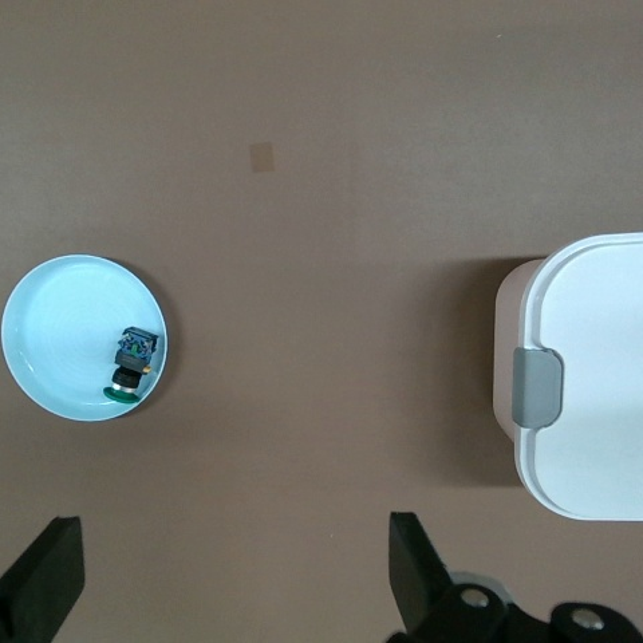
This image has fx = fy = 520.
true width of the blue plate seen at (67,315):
18.4 centimeters.
